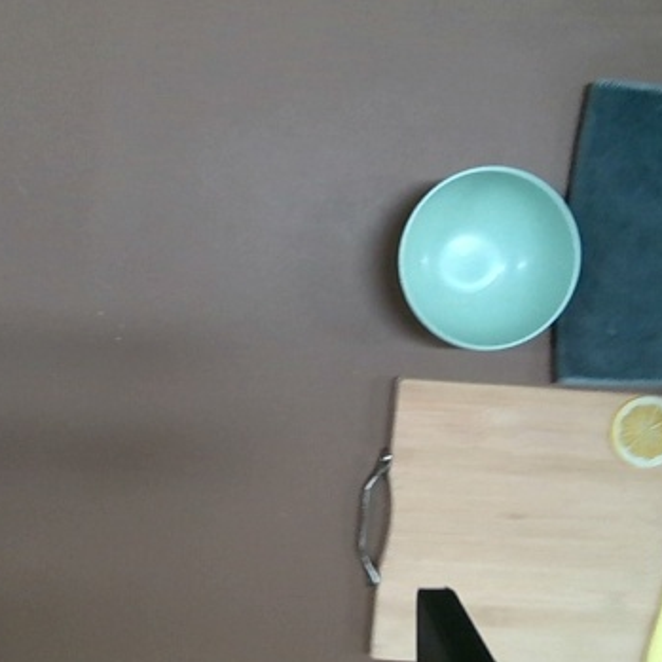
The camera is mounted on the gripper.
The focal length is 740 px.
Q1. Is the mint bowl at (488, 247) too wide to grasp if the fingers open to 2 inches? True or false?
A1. True

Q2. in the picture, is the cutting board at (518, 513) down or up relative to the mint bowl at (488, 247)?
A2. Down

